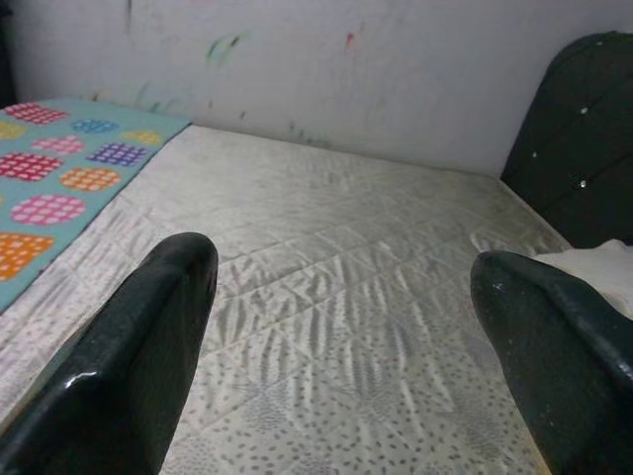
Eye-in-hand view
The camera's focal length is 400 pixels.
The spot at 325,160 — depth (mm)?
1421 mm.
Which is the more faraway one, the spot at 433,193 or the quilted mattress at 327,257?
Farther: the spot at 433,193
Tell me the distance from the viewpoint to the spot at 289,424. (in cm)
About 52.2 cm from the camera.
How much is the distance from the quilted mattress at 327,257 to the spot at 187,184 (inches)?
Just about 17.6 in.
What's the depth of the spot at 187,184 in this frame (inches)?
It's 41.9 in away.
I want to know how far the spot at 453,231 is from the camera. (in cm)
The spot at 453,231 sits about 112.8 cm away.
